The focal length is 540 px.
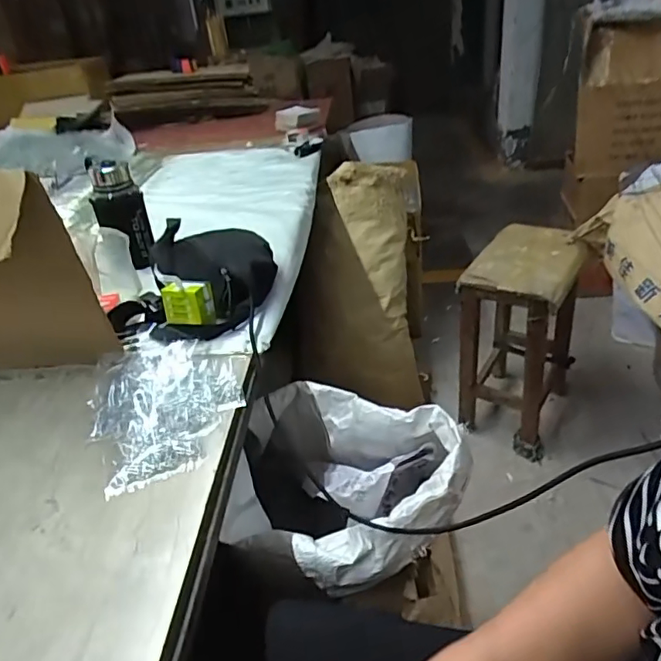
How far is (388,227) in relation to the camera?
5.520ft

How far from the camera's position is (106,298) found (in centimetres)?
79.0

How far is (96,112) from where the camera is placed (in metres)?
2.17

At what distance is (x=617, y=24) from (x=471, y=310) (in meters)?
1.33

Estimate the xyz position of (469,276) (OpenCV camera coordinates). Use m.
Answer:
(0.341, -0.132, 1.335)

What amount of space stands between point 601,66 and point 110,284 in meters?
1.90

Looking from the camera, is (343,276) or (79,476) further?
(343,276)

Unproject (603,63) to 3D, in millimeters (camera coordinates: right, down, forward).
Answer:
(971, -949, 1928)

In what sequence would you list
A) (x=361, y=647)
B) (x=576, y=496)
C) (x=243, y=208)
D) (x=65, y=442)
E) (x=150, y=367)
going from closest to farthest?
(x=361, y=647), (x=65, y=442), (x=150, y=367), (x=243, y=208), (x=576, y=496)

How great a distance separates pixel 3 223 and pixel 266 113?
7.282ft

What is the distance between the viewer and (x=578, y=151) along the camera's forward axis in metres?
2.08

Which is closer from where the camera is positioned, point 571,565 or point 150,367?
point 571,565

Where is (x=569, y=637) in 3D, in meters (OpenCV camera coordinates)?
(0.157, 0.202, 0.356)

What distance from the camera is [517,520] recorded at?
1.30m

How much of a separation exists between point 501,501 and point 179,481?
1.15m

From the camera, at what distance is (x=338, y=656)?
50.3 centimetres

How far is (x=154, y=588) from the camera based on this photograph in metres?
0.42

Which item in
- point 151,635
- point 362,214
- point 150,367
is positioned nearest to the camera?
point 151,635

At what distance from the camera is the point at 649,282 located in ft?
3.72

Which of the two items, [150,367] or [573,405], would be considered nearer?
[150,367]

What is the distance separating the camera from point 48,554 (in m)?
0.46

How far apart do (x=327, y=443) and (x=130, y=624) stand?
0.41 m

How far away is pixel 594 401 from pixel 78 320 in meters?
1.57
